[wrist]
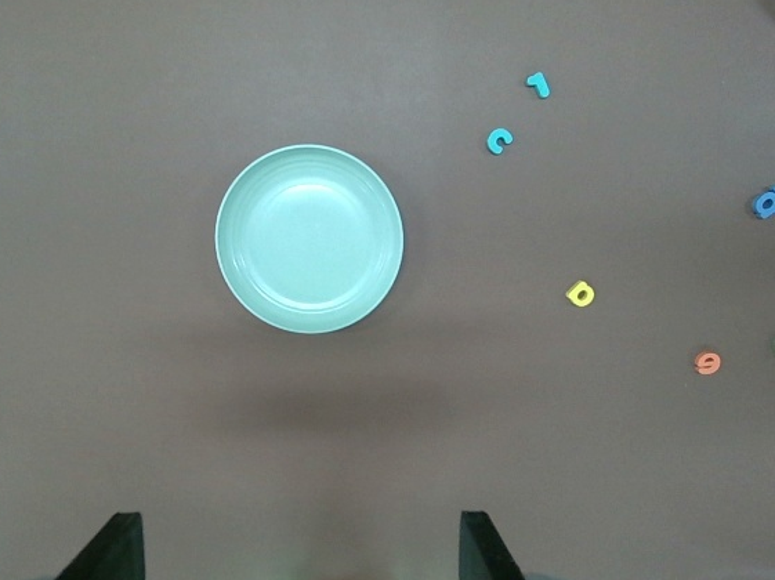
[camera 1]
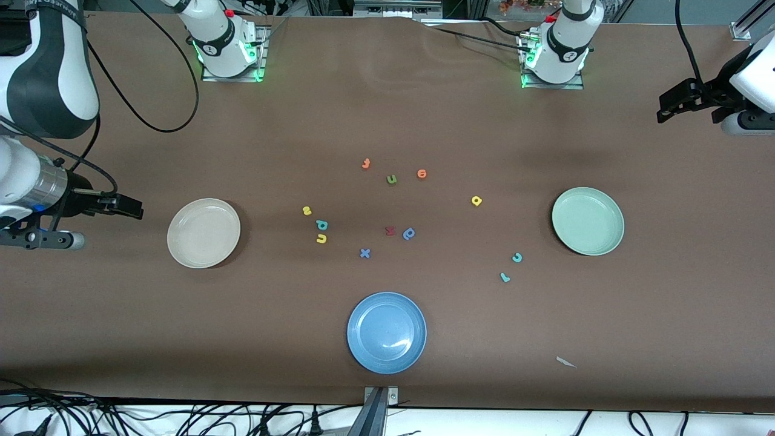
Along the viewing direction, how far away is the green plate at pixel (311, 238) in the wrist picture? ~57.9 centimeters
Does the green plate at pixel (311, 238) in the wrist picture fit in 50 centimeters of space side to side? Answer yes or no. yes
